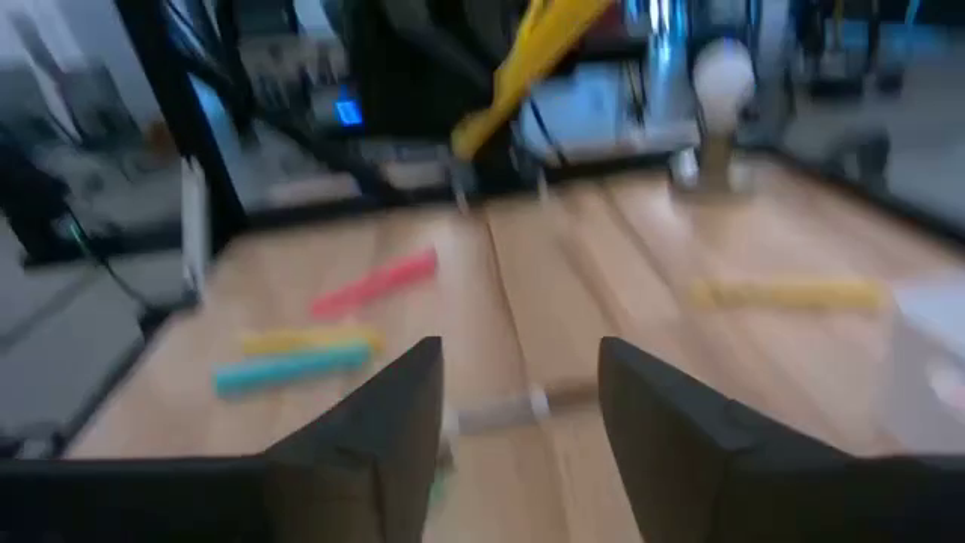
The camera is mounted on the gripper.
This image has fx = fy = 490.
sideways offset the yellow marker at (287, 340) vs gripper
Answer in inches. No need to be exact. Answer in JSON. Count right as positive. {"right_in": -7}
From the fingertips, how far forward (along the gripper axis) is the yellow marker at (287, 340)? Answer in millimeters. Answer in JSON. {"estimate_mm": 281}
